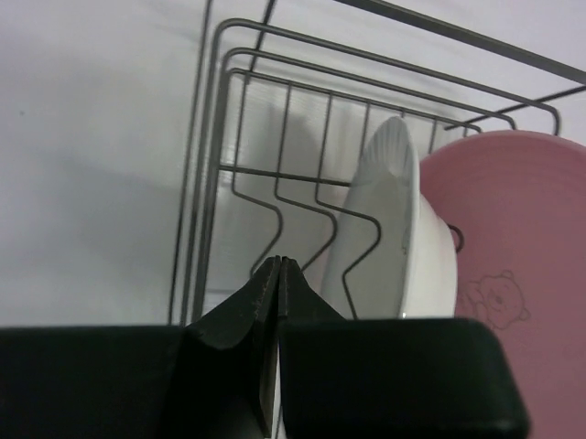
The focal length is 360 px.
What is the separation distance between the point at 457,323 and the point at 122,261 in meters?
0.249

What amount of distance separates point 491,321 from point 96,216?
10.18 inches

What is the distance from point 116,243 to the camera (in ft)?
0.790

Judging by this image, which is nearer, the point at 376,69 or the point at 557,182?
the point at 557,182

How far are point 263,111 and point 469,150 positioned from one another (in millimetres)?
139

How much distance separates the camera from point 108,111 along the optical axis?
22.5 cm

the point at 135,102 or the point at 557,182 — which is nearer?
the point at 557,182

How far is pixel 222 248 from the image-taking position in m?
0.264

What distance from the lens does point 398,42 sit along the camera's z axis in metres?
0.277

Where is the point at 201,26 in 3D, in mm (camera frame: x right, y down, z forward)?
(-62, -127, 232)

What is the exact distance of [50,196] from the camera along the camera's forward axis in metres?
0.223

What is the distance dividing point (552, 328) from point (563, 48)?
0.284 meters

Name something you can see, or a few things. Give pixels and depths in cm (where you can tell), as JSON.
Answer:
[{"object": "pink plate", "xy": [517, 247], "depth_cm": 20.2}, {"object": "white plate", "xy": [394, 229]}, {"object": "rack wires", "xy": [235, 169]}]

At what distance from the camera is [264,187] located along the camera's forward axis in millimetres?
265

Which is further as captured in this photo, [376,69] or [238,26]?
[376,69]

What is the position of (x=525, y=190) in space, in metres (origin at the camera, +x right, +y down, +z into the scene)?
(0.125, -0.016, 0.195)

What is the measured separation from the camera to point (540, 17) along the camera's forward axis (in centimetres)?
31.6

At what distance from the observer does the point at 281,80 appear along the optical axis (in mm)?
253
